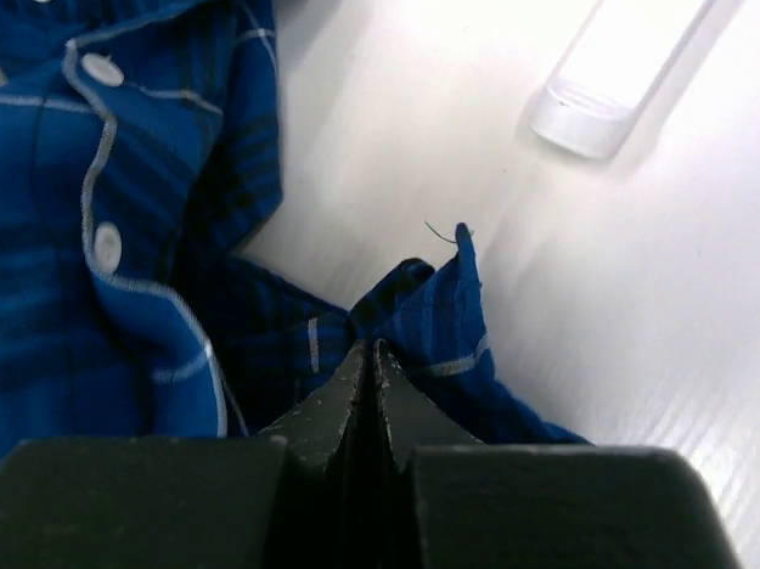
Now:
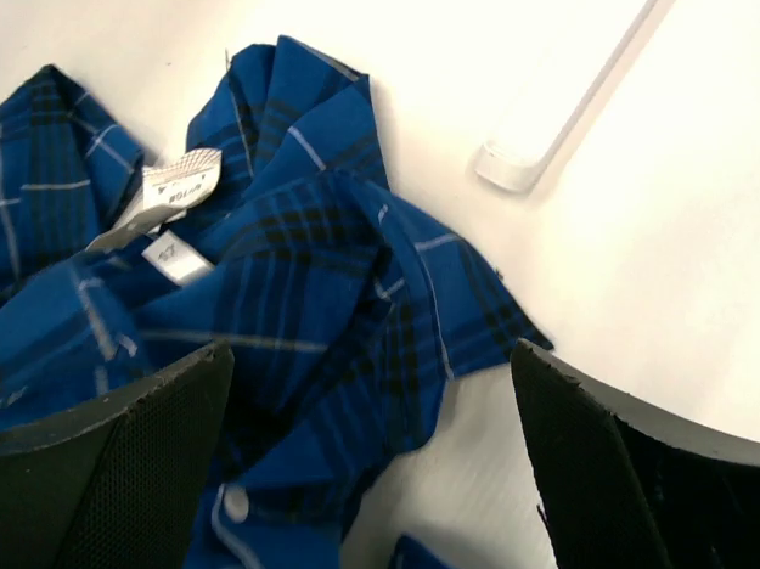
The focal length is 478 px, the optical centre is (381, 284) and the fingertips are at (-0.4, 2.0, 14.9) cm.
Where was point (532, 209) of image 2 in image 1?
[615, 183]
